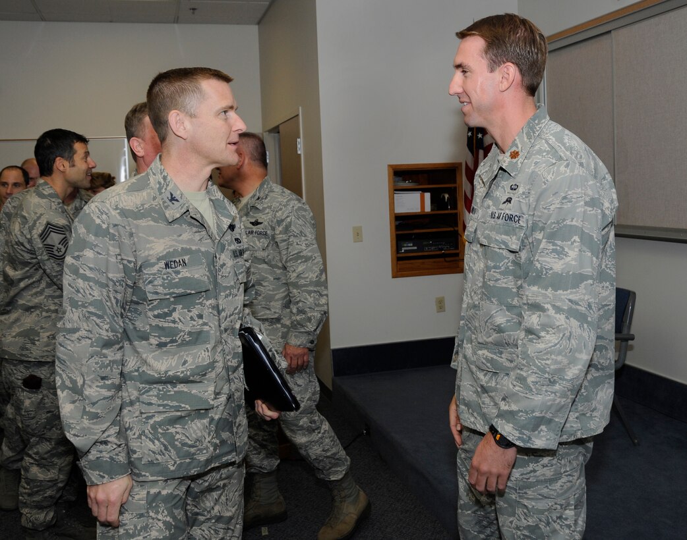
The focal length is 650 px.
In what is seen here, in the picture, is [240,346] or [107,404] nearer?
[107,404]

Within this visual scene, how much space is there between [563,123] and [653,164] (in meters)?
0.93

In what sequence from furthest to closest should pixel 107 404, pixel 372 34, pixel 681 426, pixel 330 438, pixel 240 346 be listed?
pixel 372 34 → pixel 681 426 → pixel 330 438 → pixel 240 346 → pixel 107 404

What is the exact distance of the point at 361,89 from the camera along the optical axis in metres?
4.71

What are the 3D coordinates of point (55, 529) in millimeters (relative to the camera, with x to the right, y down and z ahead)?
(-1293, 1166, 2900)

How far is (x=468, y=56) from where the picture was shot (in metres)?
1.60

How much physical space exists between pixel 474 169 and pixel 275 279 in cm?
239

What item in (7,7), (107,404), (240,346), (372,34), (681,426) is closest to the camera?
(107,404)

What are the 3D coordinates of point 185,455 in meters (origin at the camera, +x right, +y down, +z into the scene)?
(-0.40, 0.47, 1.64)

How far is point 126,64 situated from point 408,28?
124 inches

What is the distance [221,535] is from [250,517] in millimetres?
1233

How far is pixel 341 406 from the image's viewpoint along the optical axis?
178 inches

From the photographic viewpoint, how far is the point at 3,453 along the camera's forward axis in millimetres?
3227

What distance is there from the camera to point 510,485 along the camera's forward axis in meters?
1.53

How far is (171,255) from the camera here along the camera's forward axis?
162cm

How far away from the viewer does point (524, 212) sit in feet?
4.80

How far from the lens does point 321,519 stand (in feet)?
9.92

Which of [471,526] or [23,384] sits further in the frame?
[23,384]

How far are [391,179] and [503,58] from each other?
3.27m

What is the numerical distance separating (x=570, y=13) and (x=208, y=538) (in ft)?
12.7

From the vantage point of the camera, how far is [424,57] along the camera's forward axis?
15.8ft

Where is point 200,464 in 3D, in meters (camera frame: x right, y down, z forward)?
(-0.37, 0.50, 1.67)
